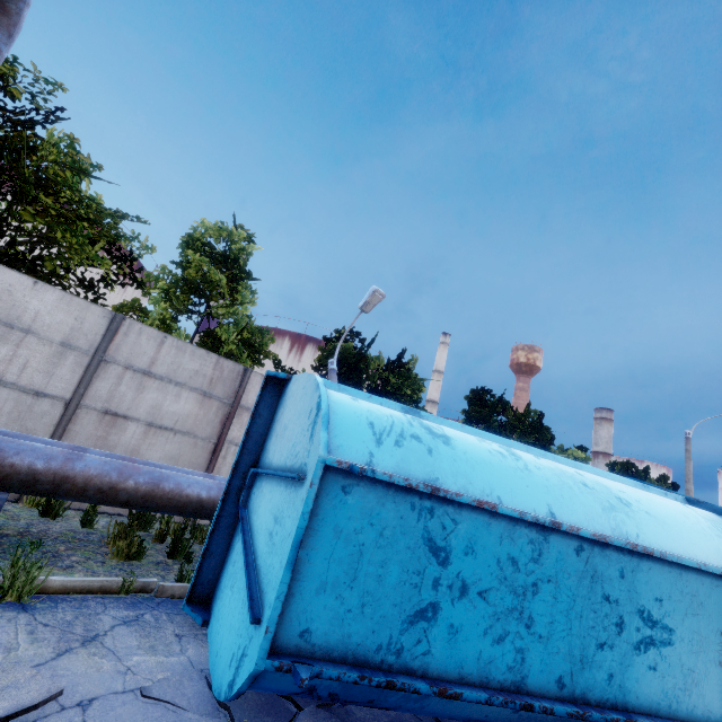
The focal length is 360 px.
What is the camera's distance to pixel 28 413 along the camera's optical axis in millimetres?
6406

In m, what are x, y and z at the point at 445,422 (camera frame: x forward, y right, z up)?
(4.16, 0.97, -0.71)

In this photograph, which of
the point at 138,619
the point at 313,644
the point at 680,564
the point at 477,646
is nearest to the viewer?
the point at 313,644

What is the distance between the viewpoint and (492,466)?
3314 mm

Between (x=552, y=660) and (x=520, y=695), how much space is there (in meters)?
0.37

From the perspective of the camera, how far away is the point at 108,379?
7152mm

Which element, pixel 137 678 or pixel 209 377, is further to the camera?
pixel 209 377

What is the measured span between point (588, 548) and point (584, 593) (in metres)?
0.36

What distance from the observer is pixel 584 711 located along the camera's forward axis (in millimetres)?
2854

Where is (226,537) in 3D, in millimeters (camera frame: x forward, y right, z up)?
(4246, -1586, -2077)

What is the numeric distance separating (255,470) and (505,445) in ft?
9.57

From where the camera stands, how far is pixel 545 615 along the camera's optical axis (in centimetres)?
297

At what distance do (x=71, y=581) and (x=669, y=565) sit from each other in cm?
598

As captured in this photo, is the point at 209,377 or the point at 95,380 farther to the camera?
the point at 209,377

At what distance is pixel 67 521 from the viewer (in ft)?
19.8

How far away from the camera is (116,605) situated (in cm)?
388

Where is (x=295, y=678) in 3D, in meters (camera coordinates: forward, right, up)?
(2.33, -0.43, -2.05)

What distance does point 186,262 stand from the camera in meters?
15.0

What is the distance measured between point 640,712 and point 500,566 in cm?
179

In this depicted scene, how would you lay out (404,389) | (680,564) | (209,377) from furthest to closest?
(404,389) → (209,377) → (680,564)

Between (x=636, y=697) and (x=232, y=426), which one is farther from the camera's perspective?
(x=232, y=426)

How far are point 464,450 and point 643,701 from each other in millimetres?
2536

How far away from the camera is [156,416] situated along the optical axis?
7.65 m
